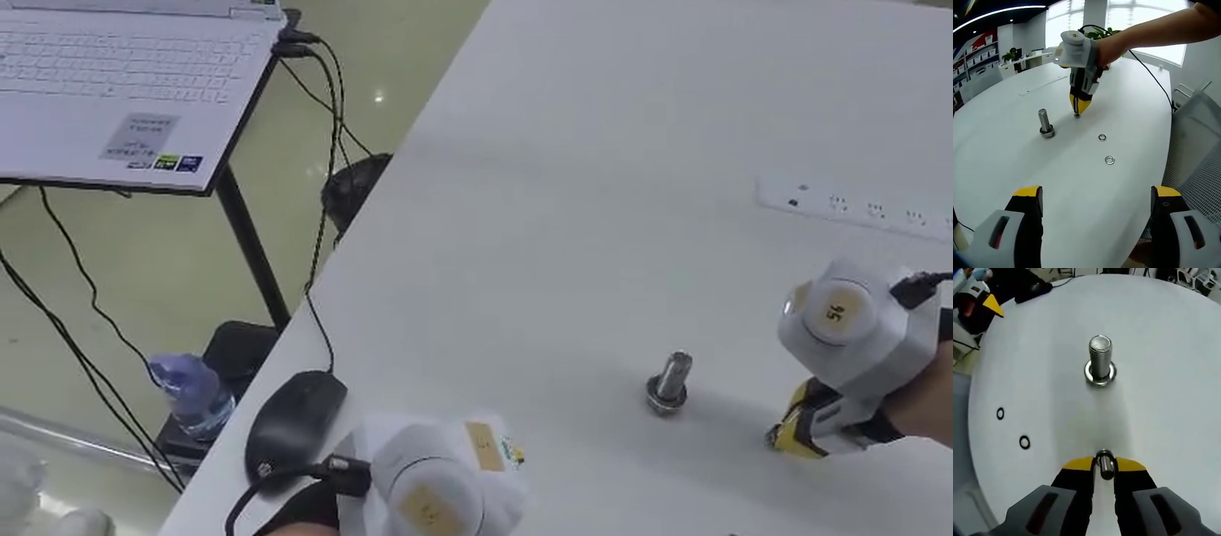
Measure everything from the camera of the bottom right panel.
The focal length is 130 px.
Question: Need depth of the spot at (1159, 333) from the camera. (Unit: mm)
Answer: 163 mm

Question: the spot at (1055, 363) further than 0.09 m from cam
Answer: yep

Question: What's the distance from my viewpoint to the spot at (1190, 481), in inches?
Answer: 4.2 in

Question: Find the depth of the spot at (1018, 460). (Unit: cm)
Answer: 14.2 cm

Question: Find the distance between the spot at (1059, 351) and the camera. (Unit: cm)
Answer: 17.1 cm

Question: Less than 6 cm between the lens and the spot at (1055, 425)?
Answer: nope

